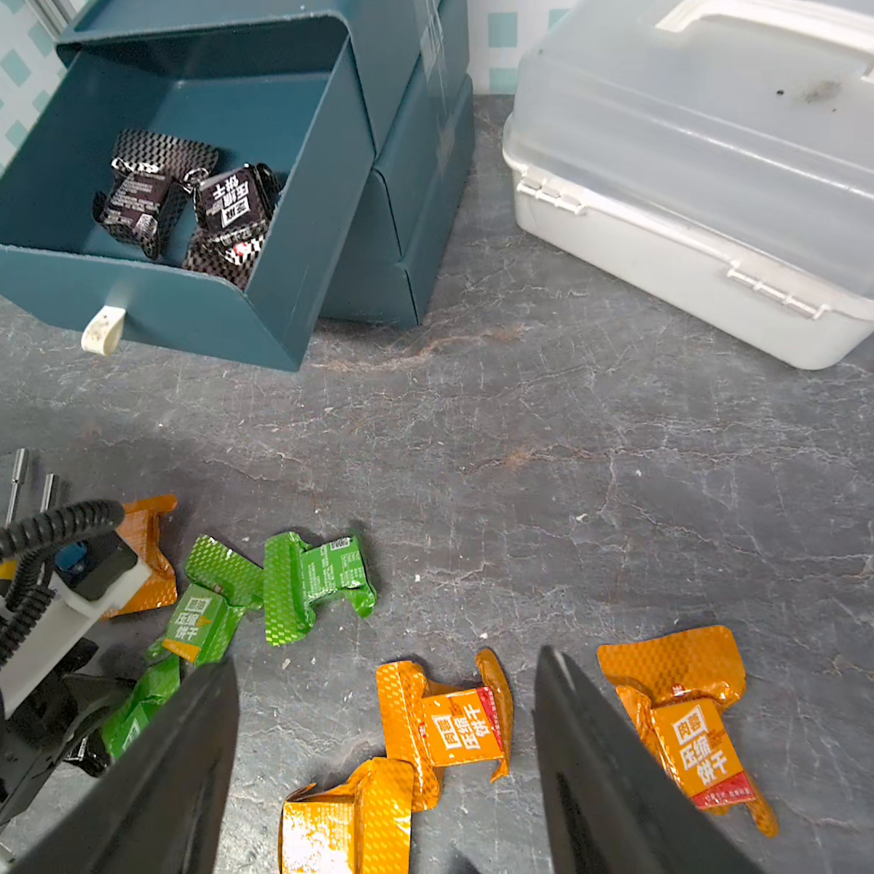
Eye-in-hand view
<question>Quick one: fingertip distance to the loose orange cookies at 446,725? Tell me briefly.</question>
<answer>Around 211 mm to the loose orange cookies at 446,725.</answer>
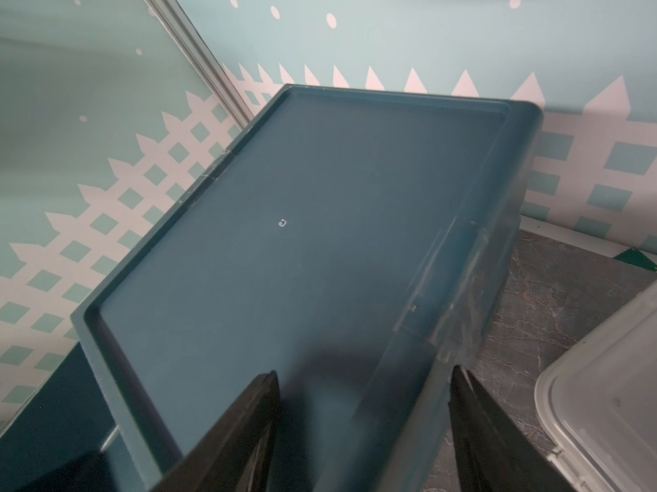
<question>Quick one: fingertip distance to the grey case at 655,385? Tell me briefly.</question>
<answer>Around 150 mm to the grey case at 655,385.</answer>
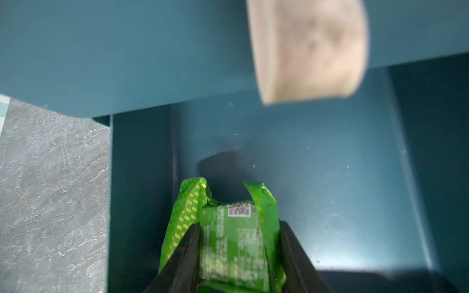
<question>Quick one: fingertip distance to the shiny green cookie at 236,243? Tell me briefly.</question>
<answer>Around 17 mm to the shiny green cookie at 236,243.</answer>
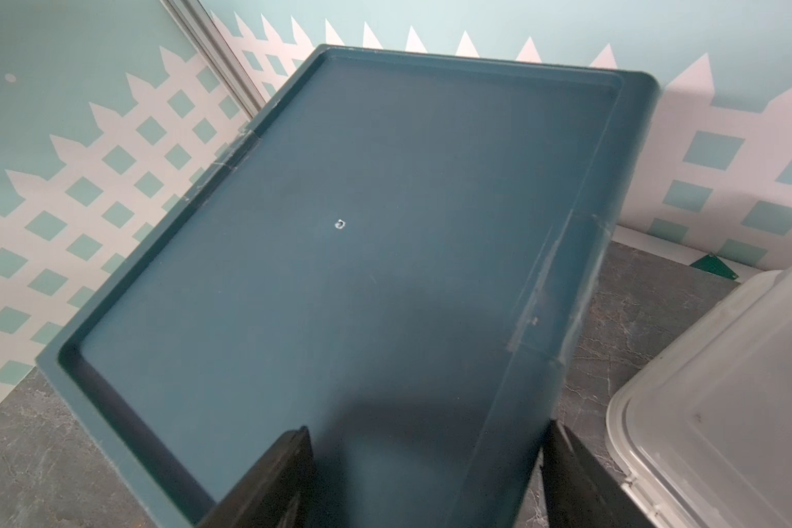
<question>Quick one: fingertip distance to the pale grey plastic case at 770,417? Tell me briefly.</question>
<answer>Around 159 mm to the pale grey plastic case at 770,417.</answer>
